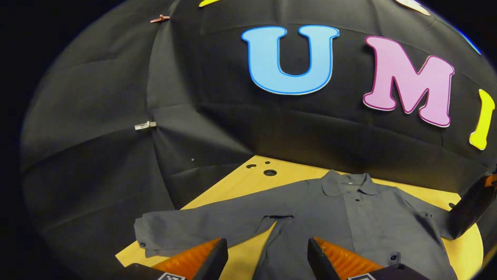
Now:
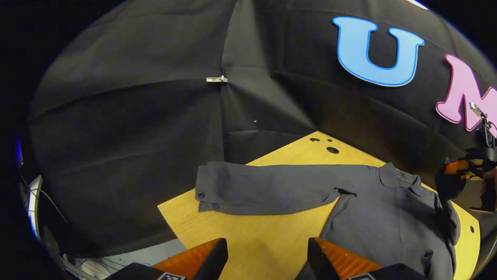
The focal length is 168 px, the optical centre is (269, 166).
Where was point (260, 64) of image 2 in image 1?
[184, 101]
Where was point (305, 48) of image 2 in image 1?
[219, 75]
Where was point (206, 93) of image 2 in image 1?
[140, 140]
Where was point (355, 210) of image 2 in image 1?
[294, 232]
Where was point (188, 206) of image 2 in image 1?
[138, 253]
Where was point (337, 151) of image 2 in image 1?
[275, 172]
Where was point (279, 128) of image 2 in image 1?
[217, 161]
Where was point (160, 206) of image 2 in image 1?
[117, 256]
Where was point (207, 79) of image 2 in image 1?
[136, 127]
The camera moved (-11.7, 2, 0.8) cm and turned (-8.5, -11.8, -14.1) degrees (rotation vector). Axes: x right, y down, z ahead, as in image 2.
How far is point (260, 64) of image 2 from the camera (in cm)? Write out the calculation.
Same point in image 1: (184, 101)
Lens distortion: too large to triangulate
Depth ≈ 67.7 cm
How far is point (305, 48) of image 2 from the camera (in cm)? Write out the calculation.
Same point in image 1: (219, 75)
Lens distortion: too large to triangulate
Depth ≈ 52.3 cm
